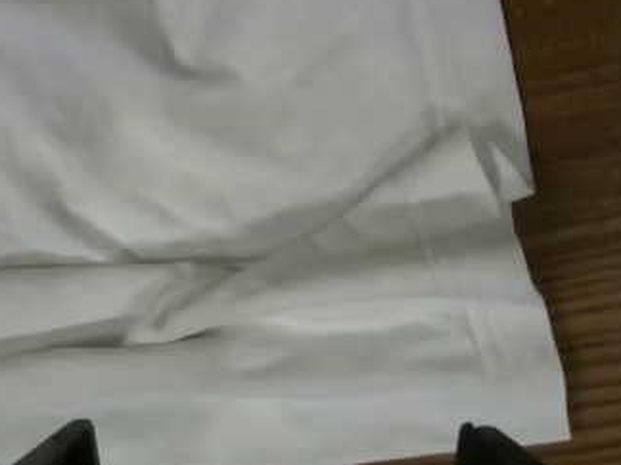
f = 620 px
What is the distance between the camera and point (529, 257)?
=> about 210 millimetres
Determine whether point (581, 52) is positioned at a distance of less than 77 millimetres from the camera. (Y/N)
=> N
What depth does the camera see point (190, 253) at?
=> about 230 millimetres
